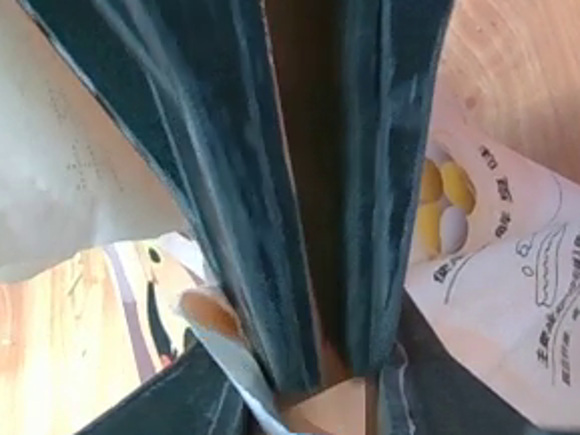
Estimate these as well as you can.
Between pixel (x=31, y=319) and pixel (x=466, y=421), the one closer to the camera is pixel (x=466, y=421).
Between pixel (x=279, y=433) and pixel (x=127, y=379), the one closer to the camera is pixel (x=279, y=433).
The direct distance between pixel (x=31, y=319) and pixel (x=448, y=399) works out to 35.3 cm.
